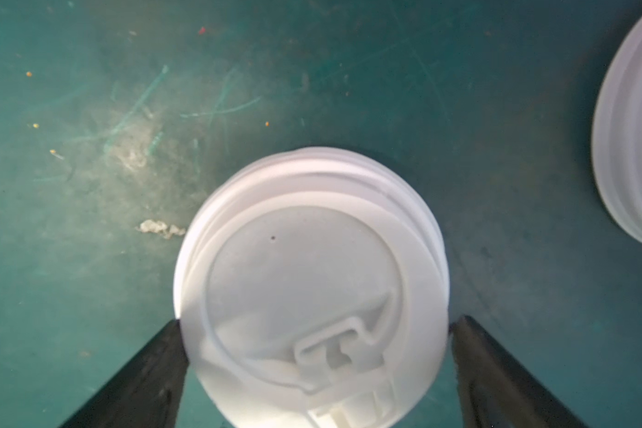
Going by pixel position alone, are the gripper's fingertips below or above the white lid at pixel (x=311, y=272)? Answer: below
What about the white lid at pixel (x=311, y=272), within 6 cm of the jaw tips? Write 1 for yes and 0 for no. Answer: 1
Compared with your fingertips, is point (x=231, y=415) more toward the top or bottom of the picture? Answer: bottom
